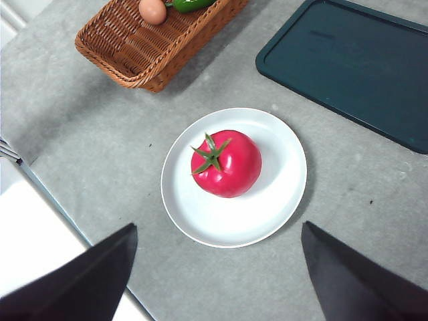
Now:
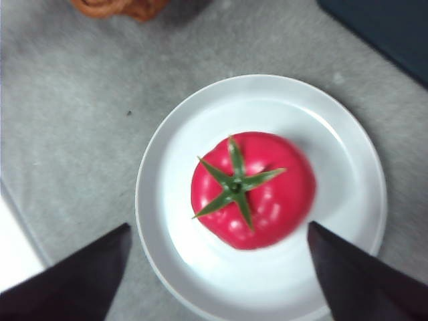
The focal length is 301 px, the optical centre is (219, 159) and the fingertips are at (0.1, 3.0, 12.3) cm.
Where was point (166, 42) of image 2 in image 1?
[171, 102]
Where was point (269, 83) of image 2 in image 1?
[235, 112]
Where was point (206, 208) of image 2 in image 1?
[197, 170]
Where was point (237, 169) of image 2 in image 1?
[211, 148]
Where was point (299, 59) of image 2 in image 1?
[252, 100]
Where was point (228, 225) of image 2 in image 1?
[212, 179]
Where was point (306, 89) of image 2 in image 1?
[255, 111]
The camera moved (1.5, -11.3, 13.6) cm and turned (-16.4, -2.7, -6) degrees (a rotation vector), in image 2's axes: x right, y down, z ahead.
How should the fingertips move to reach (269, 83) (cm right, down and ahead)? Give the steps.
Same point in image 1: (235, 112)
Lens distortion: small
Without the rotation = (235, 112) rotated by (16.4, 2.7, 6) degrees = (262, 20)
Disparity in y = 20 − 83 = -63 px
Pixels from centre = 20 − 159 = -139 px
Depth = (focal length × move down − pixels from centre × move ahead) ÷ disparity = (301 × (-11.3) − (-139) × 13.6) ÷ (-63) = (-3401.3 − (-1890.4)) ÷ (-63) = -1510.9 ÷ (-63) = 24.0 cm
Right of the camera = (x − centre x) × depth ÷ focal length = (269 − 219) × 24.0 ÷ 301 = 4.0 cm
Down from the camera = (y − centre y) × depth ÷ focal length = (83 − 159) × 24.0 ÷ 301 = -6.1 cm
Offset = (right, down, depth) − fingertips = (4.0, -6.1, 24.0) − (0.1, 3.0, 12.3) = (3.9, -9.1, 11.7) cm
Would the fingertips close on that exact spot? no
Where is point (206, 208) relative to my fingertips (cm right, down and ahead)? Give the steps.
Same point in image 1: (197, 170)
Lens distortion: small
Without the rotation = (197, 170) rotated by (16.4, 2.7, 6) degrees = (214, 81)
Disparity in y = 81 − 208 = -127 px
Pixels from centre = 81 − 159 = -78 px
Depth = (focal length × move down − pixels from centre × move ahead) ÷ disparity = (301 × (-11.3) − (-78) × 13.6) ÷ (-127) = (-3401.3 − (-1060.8)) ÷ (-127) = -2340.5 ÷ (-127) = 18.4 cm
Right of the camera = (x − centre x) × depth ÷ focal length = (206 − 219) × 18.4 ÷ 301 = -0.8 cm
Down from the camera = (y − centre y) × depth ÷ focal length = (208 − 159) × 18.4 ÷ 301 = 3.0 cm
Offset = (right, down, depth) − fingertips = (-0.8, 3.0, 18.4) − (0.1, 3.0, 12.3) = (-0.9, 0.0, 6.1) cm
Would the fingertips close on that exact spot? no
